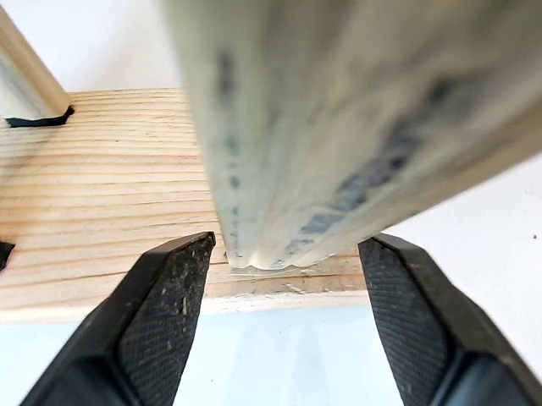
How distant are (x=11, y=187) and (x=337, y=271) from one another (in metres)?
0.17

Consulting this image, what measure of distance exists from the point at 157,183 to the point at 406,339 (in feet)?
0.42

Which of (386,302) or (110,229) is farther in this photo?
(110,229)

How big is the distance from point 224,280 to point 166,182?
6.5 centimetres

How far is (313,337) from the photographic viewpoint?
0.419 feet

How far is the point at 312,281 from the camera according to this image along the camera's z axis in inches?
4.17

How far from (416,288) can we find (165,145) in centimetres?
14.7

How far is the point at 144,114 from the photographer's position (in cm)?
16.8

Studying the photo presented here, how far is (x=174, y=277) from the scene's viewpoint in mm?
70

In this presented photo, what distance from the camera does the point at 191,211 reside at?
0.13 metres

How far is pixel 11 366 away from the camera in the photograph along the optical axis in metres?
0.12

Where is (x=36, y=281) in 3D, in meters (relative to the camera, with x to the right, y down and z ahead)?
(-0.102, 0.026, 0.108)

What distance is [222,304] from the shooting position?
112mm

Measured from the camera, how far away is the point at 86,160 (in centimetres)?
14.4

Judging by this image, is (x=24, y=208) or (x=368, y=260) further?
(x=24, y=208)

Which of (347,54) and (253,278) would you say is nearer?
(347,54)

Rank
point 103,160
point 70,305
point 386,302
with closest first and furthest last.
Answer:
point 386,302
point 70,305
point 103,160

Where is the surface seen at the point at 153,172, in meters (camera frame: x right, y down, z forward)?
(-0.067, -0.026, 0.139)

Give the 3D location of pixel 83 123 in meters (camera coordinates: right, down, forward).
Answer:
(-0.125, -0.062, 0.165)

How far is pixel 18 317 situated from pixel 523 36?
177 millimetres

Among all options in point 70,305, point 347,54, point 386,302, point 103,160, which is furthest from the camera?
point 103,160

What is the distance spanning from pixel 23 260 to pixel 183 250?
9.4cm

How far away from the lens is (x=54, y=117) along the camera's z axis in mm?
166
